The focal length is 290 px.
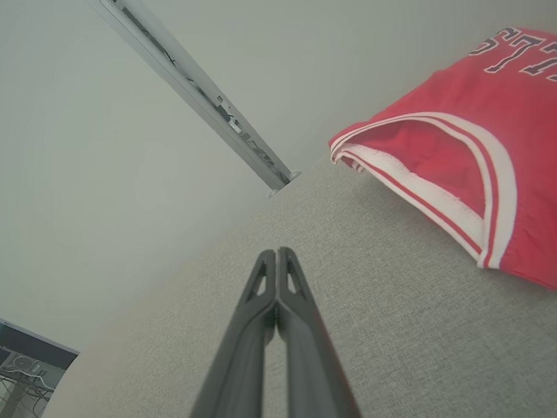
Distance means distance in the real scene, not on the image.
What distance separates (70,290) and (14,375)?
83.7cm

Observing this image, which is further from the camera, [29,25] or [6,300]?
[6,300]

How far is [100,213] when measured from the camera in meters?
0.766

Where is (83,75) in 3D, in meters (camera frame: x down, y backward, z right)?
(-0.286, -0.619, -0.420)

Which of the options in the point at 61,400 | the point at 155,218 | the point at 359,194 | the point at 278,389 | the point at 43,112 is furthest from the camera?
the point at 155,218

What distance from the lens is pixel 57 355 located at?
134.9 centimetres

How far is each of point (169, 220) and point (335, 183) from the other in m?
0.573

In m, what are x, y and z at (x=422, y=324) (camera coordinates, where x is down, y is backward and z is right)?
(0.077, -0.186, 0.096)

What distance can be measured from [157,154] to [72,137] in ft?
0.638

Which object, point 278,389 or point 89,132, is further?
point 89,132

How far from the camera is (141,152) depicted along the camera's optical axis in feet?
2.318

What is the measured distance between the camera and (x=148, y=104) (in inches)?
25.96

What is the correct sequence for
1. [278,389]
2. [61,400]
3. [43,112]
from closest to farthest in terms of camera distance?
[278,389]
[61,400]
[43,112]

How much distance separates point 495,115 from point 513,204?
76mm

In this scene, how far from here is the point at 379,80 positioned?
0.678 meters

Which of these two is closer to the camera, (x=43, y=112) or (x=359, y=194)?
(x=359, y=194)

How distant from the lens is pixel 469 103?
226mm

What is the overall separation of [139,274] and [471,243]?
35.64 inches

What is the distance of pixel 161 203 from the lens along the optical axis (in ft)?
2.528

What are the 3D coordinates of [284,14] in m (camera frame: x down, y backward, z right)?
(-0.391, -0.604, 0.011)

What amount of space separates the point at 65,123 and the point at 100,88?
121 mm

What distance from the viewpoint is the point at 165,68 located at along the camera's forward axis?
2.080ft

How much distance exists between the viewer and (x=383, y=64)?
66.1 centimetres
